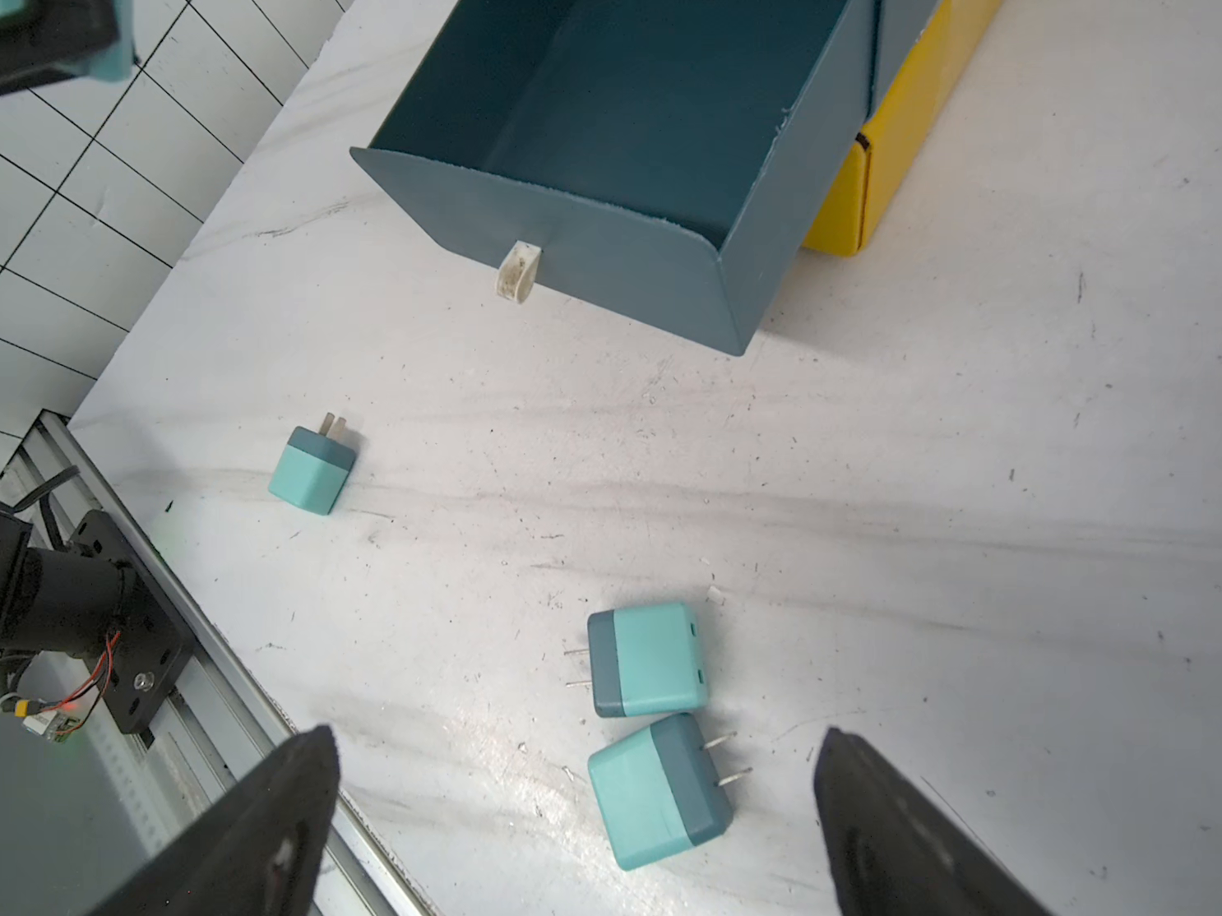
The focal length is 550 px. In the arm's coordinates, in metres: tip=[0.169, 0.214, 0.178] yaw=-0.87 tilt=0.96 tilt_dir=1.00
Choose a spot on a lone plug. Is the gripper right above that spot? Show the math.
Lone plug: at (313, 470)
Going straight down, the gripper lands at: (729, 745)
Error right in the picture ≈ -0.243 m
Error up in the picture ≈ 0.143 m
Picture right, in the arm's axes = (cos(yaw), sin(yaw)) = (cos(-0.87), sin(-0.87)) = (0.645, -0.764)
Picture up, in the arm's axes = (-sin(yaw), cos(yaw)) = (0.764, 0.645)
Move = error right × picture right + error up × picture up = -0.243 × (0.645, -0.764) + 0.143 × (0.764, 0.645) = (-0.047, 0.278) m
New position = tip + move = (0.169, 0.214) + (-0.047, 0.278) = (0.122, 0.492) m
Length of the move = √((-0.047)² + 0.278²) = 0.282 m
Lined up (within 0.02 m)? 0.282 ≥ 0.02, so no
